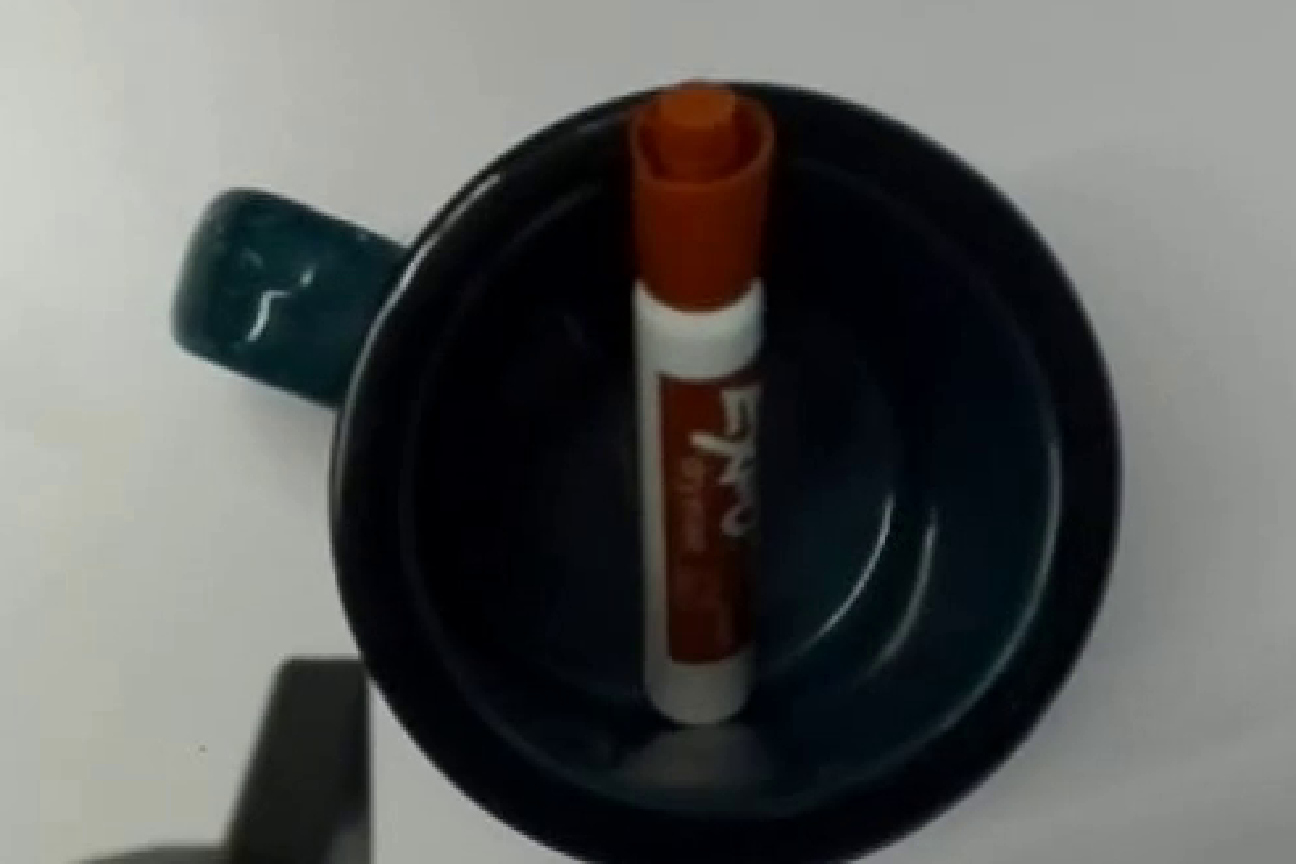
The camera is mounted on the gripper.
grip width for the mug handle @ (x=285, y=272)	27mm
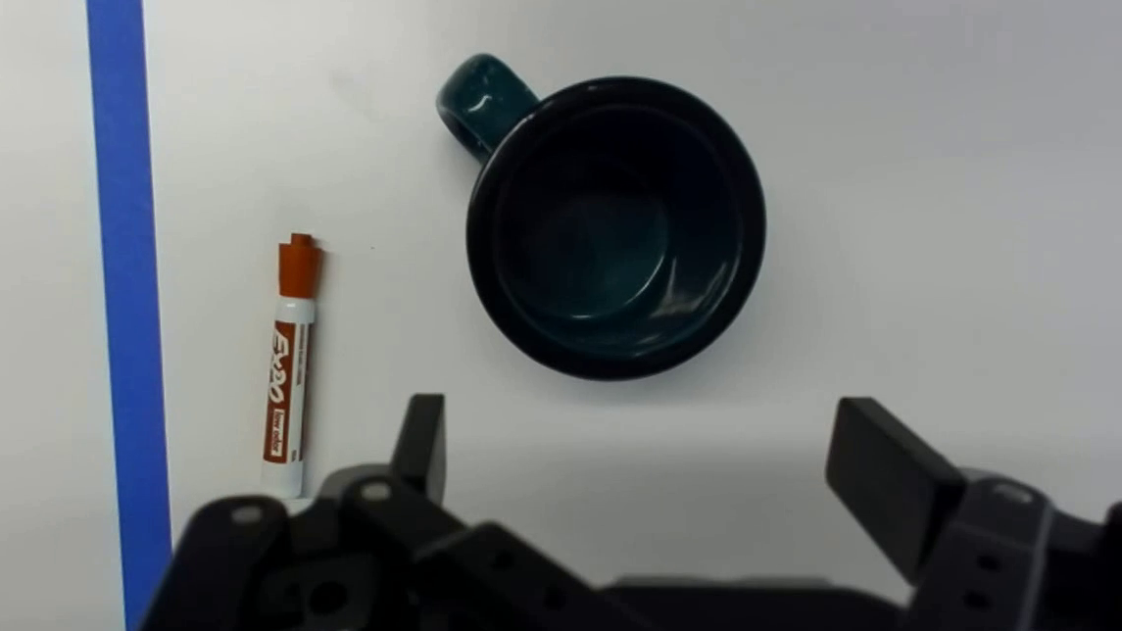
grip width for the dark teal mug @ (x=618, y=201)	101mm
